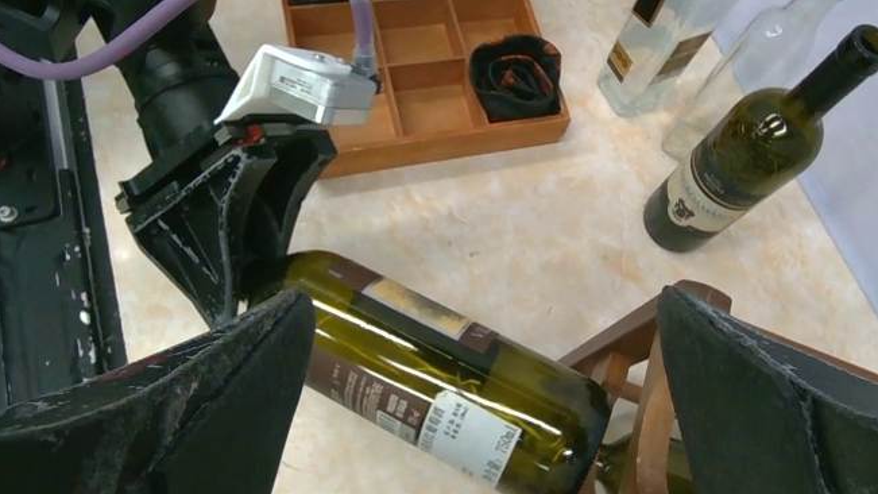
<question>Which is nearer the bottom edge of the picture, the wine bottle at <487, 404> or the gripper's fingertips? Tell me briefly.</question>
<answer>The wine bottle at <487, 404> is closer to the bottom edge than the gripper's fingertips.</answer>
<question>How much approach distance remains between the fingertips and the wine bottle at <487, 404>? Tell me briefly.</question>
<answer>The approach-axis offset between the TCP and the wine bottle at <487, 404> is 0.036 m.</answer>
